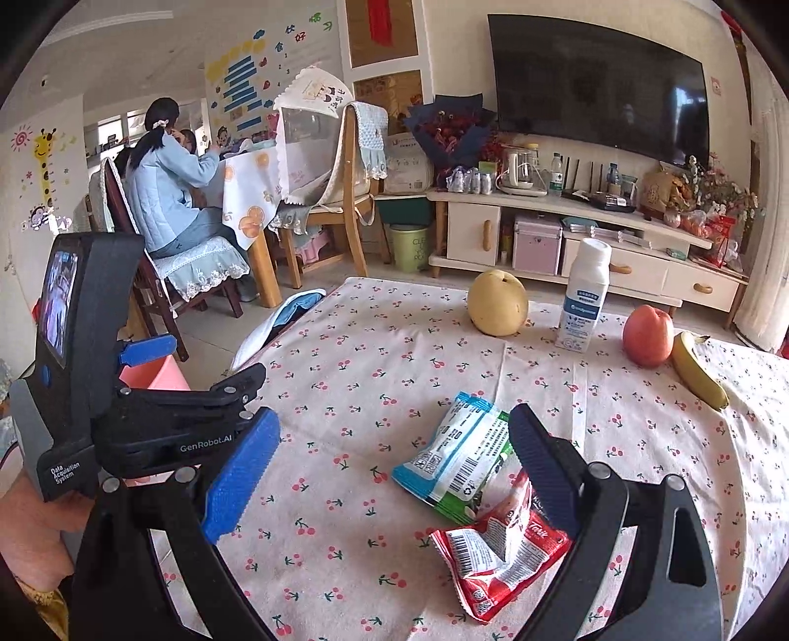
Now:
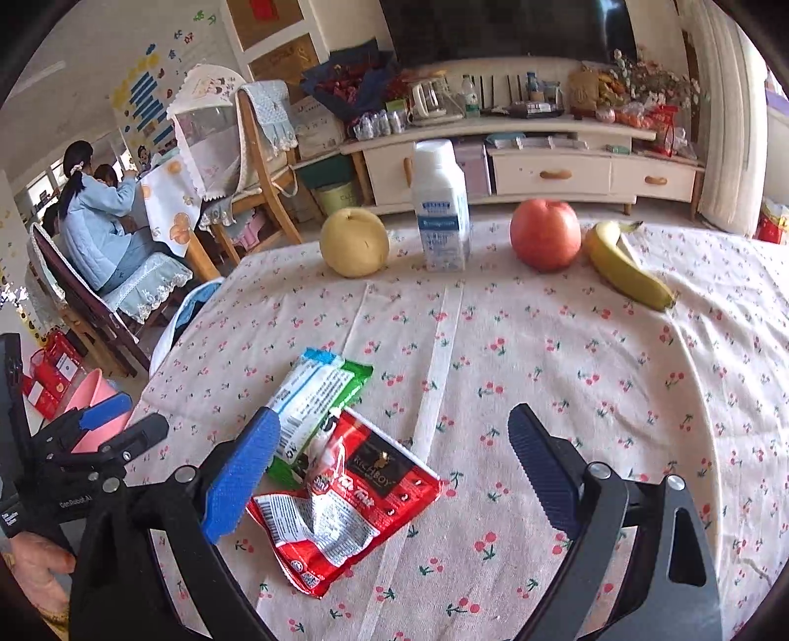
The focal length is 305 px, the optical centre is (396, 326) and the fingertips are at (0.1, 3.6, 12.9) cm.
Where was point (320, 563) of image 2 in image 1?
[500, 590]
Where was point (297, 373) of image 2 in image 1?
[463, 415]
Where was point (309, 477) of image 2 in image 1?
[497, 513]
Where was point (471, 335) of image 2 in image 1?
[598, 408]
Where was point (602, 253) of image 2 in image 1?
[684, 358]
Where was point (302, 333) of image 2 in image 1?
[445, 375]
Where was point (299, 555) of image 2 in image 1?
[482, 584]
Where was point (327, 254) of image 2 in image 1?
[475, 308]
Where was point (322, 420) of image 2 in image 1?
[495, 462]
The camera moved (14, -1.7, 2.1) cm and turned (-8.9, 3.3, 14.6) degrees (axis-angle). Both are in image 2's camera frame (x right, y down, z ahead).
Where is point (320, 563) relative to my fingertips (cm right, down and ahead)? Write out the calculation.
Same point in image 1: (500, 590)
Lens distortion: too large to triangulate
Depth by eye: about 13.5 cm
Right of the camera: about -4.5 cm
Down from the camera: about 14.0 cm
From the fingertips = (right, down, depth) - fingertips = (-4.5, 14.0, 13.5) - (0.1, 3.6, 12.9) = (-4.6, 10.4, 0.6) cm
If I closed now, would that point be between the fingertips? no
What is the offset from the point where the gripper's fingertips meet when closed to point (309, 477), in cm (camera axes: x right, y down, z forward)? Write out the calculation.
Same point in image 1: (497, 513)
Lens distortion: too large to triangulate
Depth by eye: about 17.4 cm
Right of the camera: about -5.7 cm
Down from the camera: about 9.8 cm
From the fingertips = (right, down, depth) - fingertips = (-5.7, 9.8, 17.4) - (0.1, 3.6, 12.9) = (-5.8, 6.2, 4.5) cm
If I closed now, would that point be between the fingertips? no
